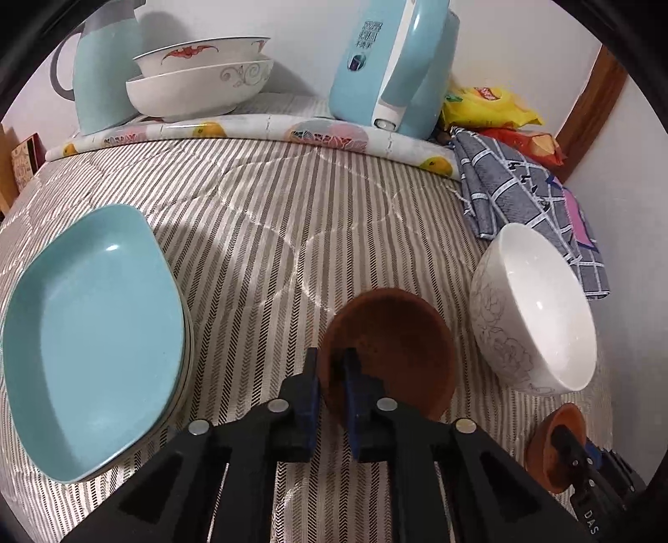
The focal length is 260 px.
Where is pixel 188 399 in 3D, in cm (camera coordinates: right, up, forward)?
(-7.3, -5.6, 11.0)

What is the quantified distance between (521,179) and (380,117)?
0.579ft

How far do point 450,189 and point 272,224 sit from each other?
0.646ft

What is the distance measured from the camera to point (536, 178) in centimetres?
21.5

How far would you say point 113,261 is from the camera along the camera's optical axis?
0.117 m

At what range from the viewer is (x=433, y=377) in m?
0.120

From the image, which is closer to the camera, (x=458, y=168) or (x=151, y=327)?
(x=151, y=327)

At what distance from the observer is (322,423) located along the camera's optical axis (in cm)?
11.8

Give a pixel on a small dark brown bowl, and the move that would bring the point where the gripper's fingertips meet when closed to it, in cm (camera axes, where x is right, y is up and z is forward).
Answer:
(392,355), offset (3.3, 0.0, 0.1)

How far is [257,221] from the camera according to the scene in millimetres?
176

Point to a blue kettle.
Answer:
[388, 62]

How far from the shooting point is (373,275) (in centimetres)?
16.9

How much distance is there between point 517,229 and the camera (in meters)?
0.145

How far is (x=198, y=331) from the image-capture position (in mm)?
129

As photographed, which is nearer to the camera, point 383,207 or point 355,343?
point 355,343

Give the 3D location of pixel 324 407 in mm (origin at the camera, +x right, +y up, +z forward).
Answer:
(-3, -60, 122)

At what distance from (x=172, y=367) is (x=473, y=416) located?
0.167 meters

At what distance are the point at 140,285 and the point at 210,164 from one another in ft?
0.469

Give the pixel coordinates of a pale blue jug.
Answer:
[104, 67]

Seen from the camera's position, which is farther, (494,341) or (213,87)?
(213,87)
